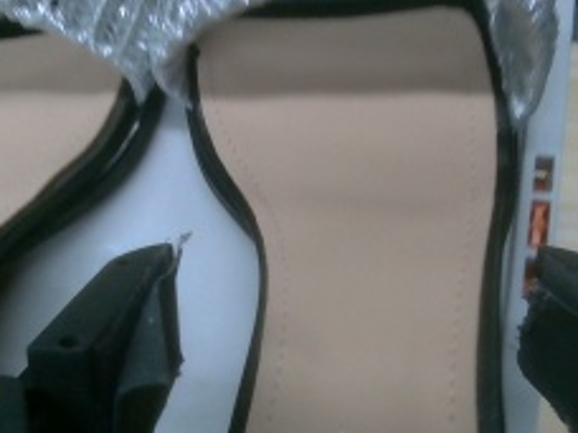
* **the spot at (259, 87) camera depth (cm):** 16
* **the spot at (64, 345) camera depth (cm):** 7
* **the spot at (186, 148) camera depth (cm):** 17
